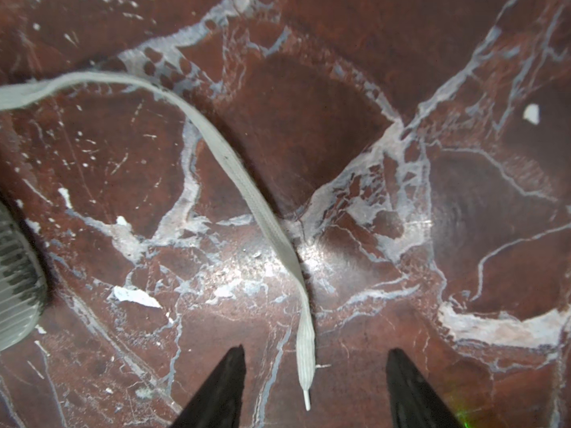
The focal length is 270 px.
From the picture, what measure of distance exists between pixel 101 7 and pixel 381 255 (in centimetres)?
15.0

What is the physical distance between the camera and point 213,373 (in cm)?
8.3

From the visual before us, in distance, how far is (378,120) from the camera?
0.104m

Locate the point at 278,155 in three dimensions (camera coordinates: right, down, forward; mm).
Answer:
(-2, -24, 117)

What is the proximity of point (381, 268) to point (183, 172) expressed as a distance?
0.101 m

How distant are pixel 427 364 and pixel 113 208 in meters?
0.177

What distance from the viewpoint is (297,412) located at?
168mm

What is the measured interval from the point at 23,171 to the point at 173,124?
0.275 feet

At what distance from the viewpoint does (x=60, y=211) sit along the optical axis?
0.491 feet

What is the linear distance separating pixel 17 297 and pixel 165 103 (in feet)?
0.391

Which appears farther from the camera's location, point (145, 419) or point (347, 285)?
point (145, 419)

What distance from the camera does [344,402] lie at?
0.158 metres

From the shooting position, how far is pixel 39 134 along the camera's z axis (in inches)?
5.39

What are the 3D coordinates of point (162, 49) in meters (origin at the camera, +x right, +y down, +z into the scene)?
(-0.048, -0.062, 0.112)

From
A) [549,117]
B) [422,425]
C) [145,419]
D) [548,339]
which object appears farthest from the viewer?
[145,419]

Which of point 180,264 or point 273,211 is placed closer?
point 273,211

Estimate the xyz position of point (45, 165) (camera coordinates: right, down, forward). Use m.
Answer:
(-0.114, -0.022, 0.142)

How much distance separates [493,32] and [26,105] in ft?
0.639

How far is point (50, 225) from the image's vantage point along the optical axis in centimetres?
15.4

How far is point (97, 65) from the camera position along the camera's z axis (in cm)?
12.0

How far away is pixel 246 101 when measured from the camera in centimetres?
11.3

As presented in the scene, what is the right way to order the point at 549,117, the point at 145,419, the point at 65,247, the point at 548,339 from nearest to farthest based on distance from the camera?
the point at 549,117, the point at 548,339, the point at 65,247, the point at 145,419

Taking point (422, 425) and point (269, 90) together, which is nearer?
point (422, 425)
